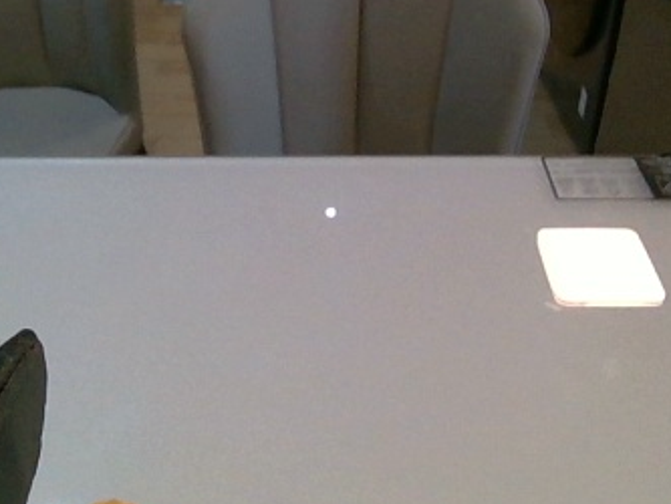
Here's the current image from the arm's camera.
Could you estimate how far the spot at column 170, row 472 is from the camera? 516 millimeters.
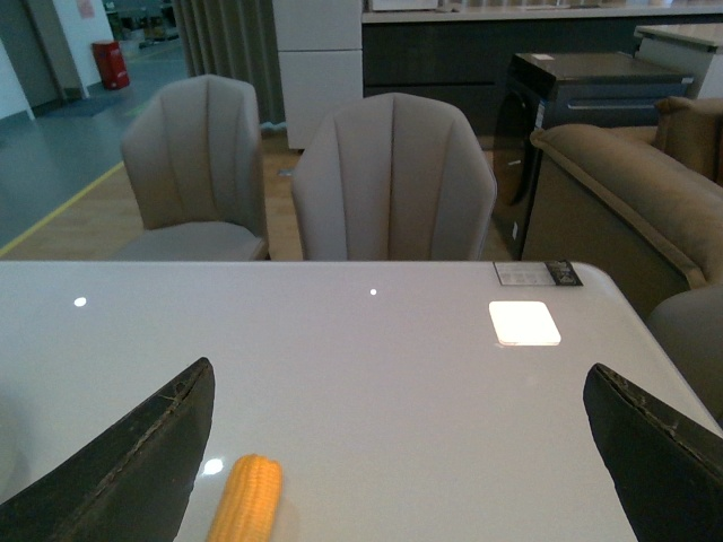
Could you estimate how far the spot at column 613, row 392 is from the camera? 90 millimeters.
